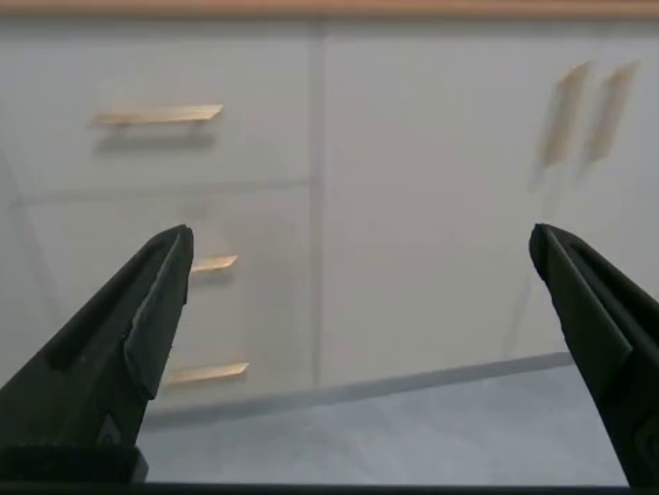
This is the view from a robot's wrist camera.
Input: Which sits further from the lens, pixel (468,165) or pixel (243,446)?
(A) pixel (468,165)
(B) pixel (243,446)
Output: (B)
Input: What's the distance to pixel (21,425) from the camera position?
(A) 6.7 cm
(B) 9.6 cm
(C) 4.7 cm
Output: (A)
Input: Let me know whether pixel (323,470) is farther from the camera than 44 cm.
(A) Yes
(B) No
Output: (A)
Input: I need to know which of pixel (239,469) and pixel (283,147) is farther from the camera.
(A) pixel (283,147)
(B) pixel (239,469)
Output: (B)
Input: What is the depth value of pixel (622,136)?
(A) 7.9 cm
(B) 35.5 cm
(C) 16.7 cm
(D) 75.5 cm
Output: (D)
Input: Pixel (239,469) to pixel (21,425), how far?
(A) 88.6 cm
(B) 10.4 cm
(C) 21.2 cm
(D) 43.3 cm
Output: (A)
